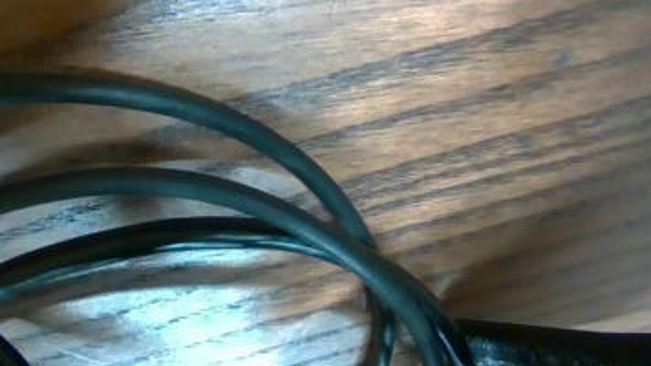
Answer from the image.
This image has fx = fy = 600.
When the spot at pixel (595, 176) and the spot at pixel (143, 0) are compared by camera distance, the farther is the spot at pixel (595, 176).
The straight-line distance between the spot at pixel (143, 0) and the spot at pixel (33, 207) is 3.8 centimeters.
The scene depth at the spot at pixel (85, 127) is 8.6 centimeters.
The z-distance from the camera to the spot at pixel (134, 176) is 9.0 centimeters.
The distance from the camera to the spot at pixel (33, 207) is 9.0 centimeters.
The camera's distance to the spot at pixel (86, 97) comes out to 8.2 centimeters.
